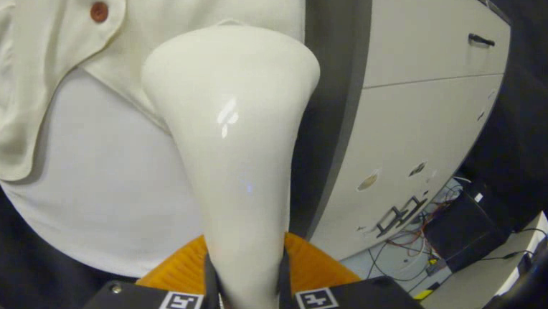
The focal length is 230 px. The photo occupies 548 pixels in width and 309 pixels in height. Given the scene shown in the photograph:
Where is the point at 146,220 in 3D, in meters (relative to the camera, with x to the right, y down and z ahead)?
(-0.126, 0.079, 0.205)

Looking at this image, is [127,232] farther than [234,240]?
Yes

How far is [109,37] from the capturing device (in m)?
0.101

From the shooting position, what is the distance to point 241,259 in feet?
0.334

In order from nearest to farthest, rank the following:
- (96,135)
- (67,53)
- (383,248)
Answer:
1. (67,53)
2. (96,135)
3. (383,248)

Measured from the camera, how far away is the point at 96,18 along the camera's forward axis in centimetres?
8.9

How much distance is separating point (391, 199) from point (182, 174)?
1.337 ft

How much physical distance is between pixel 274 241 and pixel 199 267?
40 mm

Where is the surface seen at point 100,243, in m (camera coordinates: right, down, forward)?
(-0.204, 0.131, 0.207)

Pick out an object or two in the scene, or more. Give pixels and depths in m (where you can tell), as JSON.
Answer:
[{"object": "cream shirt", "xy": [23, 49]}, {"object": "black box", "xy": [463, 229]}, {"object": "steamer", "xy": [230, 157]}, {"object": "white garment", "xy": [101, 187], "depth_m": 0.167}, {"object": "grey cabinet", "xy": [417, 108], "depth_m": 0.231}]

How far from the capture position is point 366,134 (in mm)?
227

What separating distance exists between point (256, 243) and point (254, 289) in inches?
1.19

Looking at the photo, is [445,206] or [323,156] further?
[445,206]

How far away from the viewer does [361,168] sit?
0.276 metres

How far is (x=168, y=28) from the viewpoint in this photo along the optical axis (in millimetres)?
115

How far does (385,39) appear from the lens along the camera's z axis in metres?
0.151

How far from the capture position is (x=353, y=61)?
0.161 metres

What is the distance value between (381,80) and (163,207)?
23.7 cm
